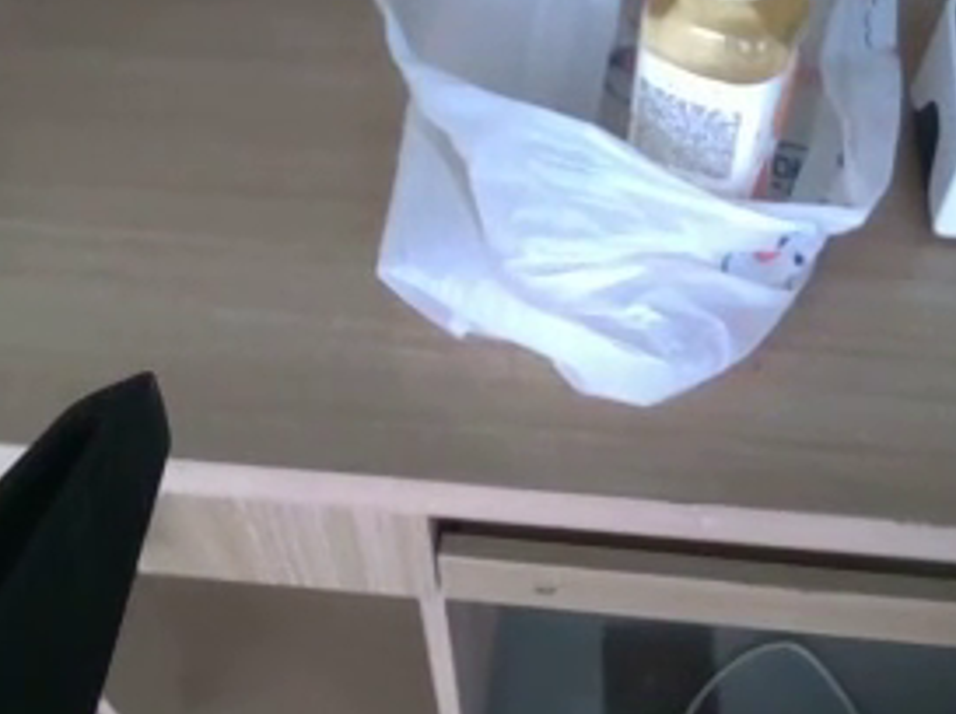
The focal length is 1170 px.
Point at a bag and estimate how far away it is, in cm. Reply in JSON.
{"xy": [558, 246], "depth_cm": 46.5}
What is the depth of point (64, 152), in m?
0.594
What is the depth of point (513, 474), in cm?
48.7
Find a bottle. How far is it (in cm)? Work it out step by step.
Pixel: (730, 1)
Endpoints: (647, 14), (796, 53)
Apparent size = √((796 - 647)² + (53 - 14)²) = 154 px
Actual size ≈ 5.9 cm
Depth = focal length · actual size / apparent size = 1170 · 5.9 / 154 = 44.8 cm
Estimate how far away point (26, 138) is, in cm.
60.1
